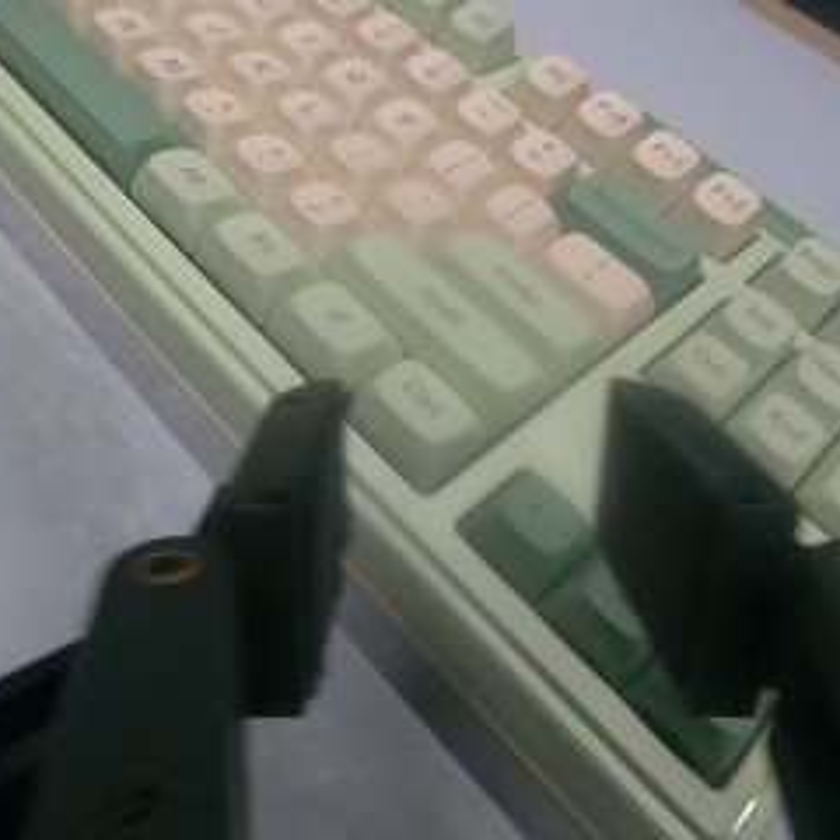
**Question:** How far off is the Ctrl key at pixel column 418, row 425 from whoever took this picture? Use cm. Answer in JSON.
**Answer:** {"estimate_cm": 13.3}

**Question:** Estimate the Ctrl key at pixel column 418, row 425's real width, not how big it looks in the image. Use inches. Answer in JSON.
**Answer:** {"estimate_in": 0.9}

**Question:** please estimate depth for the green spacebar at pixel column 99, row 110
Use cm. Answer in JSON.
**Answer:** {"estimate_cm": 16.3}

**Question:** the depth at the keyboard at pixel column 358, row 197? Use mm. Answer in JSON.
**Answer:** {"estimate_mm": 168}

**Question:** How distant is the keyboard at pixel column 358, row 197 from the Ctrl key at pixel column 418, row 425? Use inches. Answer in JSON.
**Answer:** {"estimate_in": 2.5}

